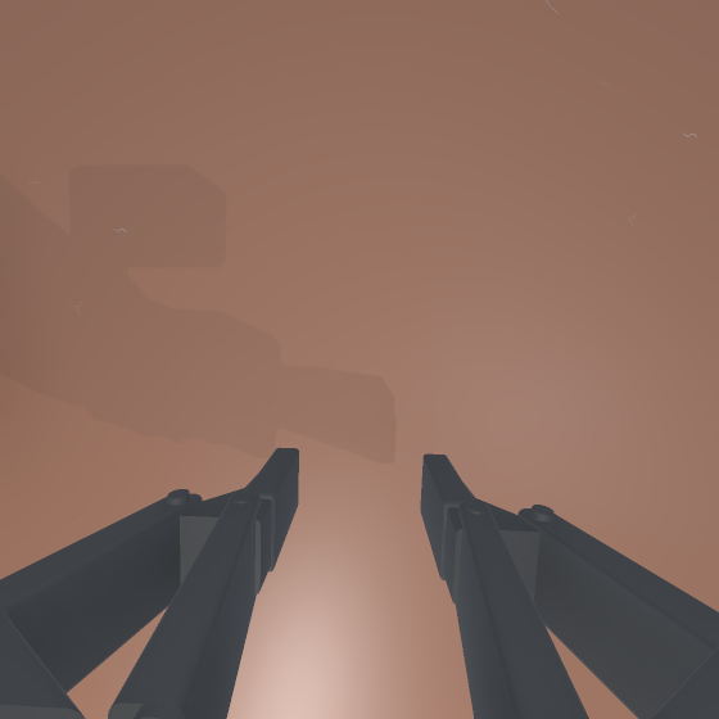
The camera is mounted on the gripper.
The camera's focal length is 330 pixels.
In camera coordinates, the spot at pixel (530, 448) has a depth of 140 millimetres.
From the lens, the spot at pixel (398, 145) is about 129 millimetres away.
The straight-line distance between the spot at pixel (512, 489) and the spot at pixel (456, 625) is 67 millimetres.
Of the spot at pixel (283, 623) and the spot at pixel (199, 538), the one with the larger depth is the spot at pixel (283, 623).
The spot at pixel (161, 36) lies at a distance from the spot at pixel (283, 623) of about 246 millimetres.
The distance separating the spot at pixel (199, 538) and the spot at pixel (398, 145) is roughly 144 millimetres.
